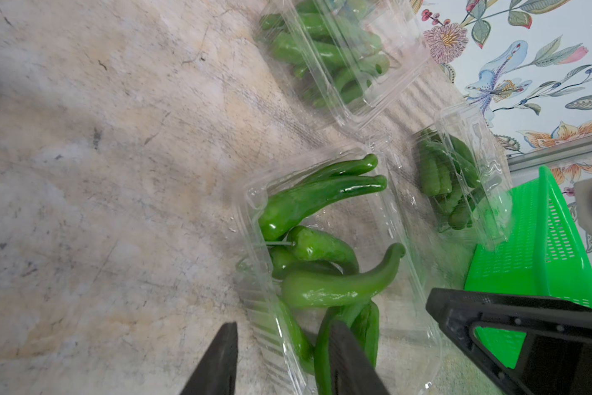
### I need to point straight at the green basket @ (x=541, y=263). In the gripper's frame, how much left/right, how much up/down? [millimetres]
right: 282, down: 129

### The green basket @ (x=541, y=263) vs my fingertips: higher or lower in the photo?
higher

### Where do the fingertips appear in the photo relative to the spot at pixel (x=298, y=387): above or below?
above

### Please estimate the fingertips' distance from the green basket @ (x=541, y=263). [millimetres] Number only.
356

